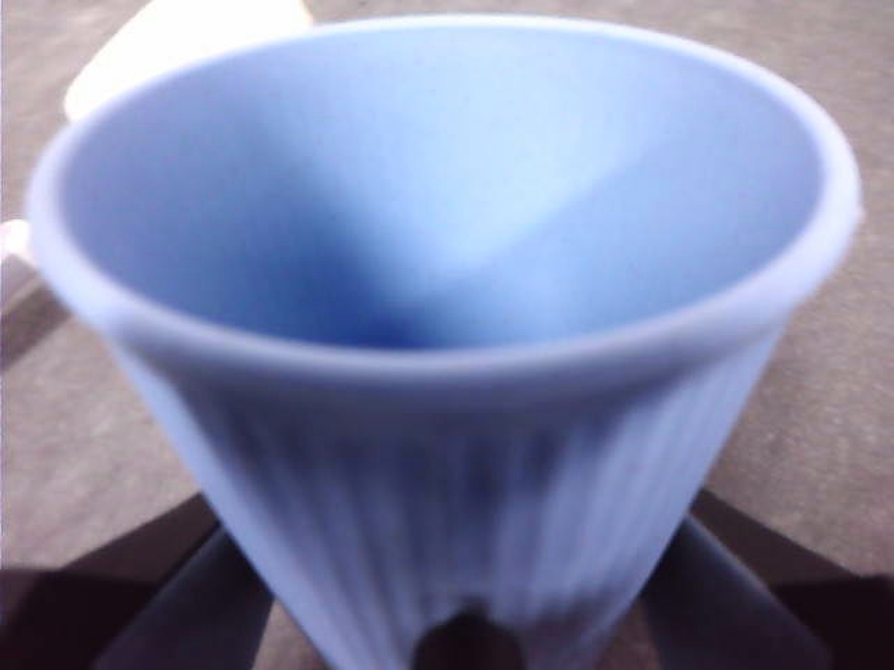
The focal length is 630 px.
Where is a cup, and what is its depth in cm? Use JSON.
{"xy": [444, 286], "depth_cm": 12.2}
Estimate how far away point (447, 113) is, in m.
0.10
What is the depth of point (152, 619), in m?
0.08
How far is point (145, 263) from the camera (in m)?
0.08
